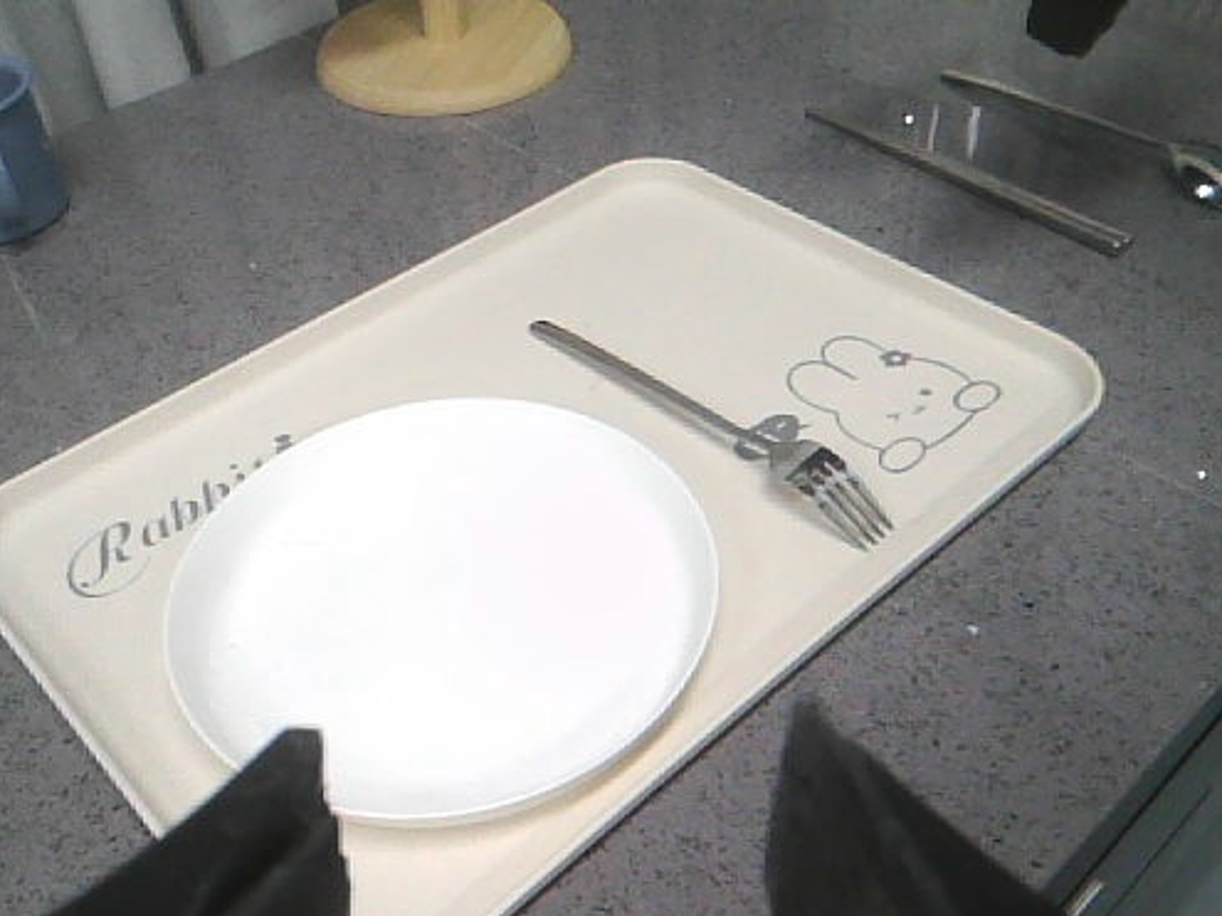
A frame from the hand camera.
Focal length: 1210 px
> is the round white plate thinner than 30 cm across
Return a boolean.
True
> If I drew a straight line from the round white plate at (457, 586) to the tray at (744, 302), how long would it be? In cm, please. Digits only.
19.8
